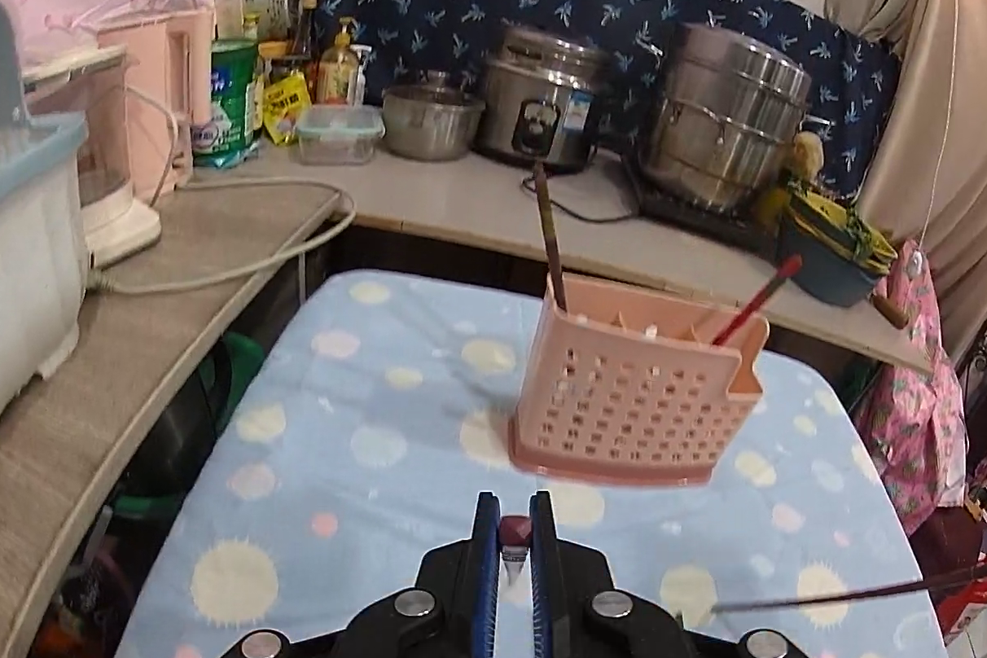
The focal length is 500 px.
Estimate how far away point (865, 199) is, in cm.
94.8
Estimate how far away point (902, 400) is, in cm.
80.9
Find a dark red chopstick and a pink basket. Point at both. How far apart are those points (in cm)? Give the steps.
Dark red chopstick: at (514, 529), depth ≈ 12.3 cm
Pink basket: at (626, 401), depth ≈ 35.2 cm
Difference across the image ≈ 8.3 cm
Depth difference = 35.2 − 12.3 = 22.9 cm
Total distance = √(difference across the image² + depth difference²) = √(8.3² + 22.9²) = 24.4 cm
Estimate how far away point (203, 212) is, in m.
0.49
